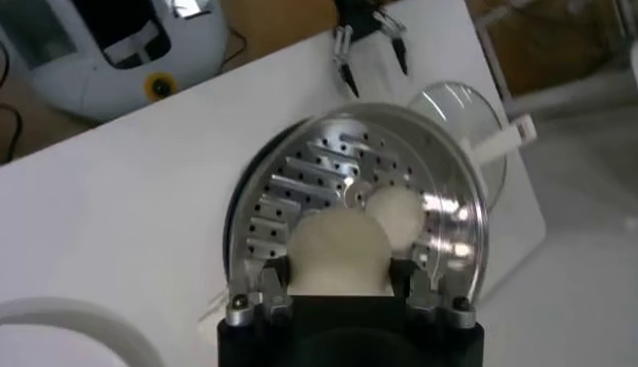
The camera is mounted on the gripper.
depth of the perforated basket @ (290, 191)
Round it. 38 centimetres
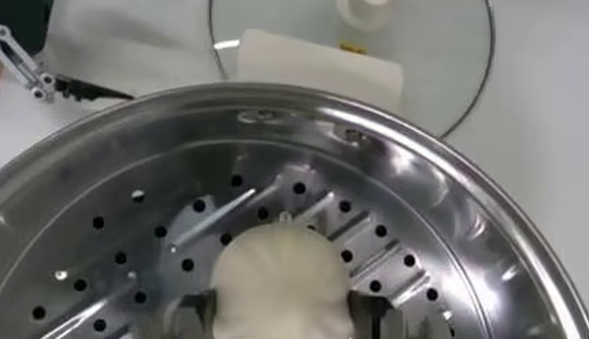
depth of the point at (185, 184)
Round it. 25 centimetres
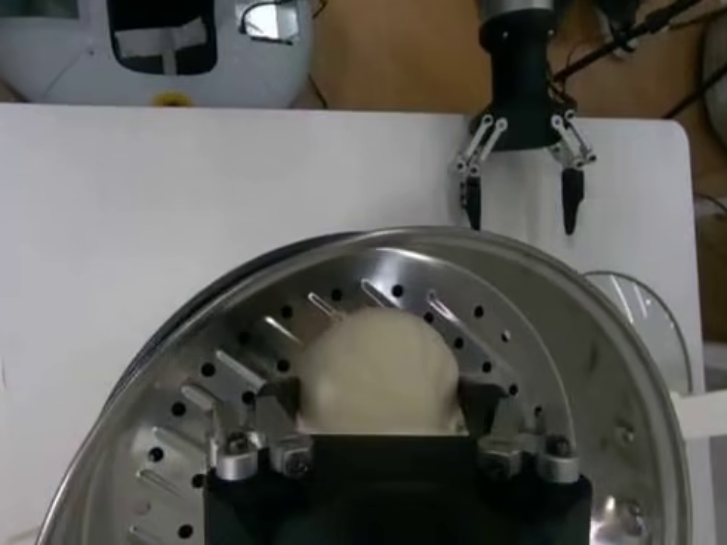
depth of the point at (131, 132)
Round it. 36 centimetres
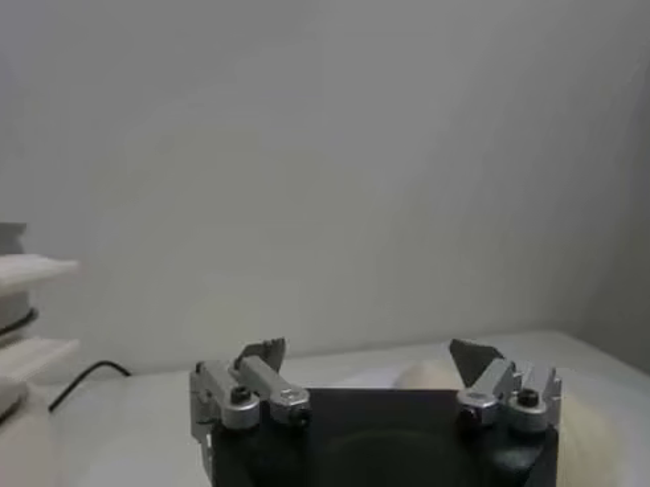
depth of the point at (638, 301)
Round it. 68 centimetres
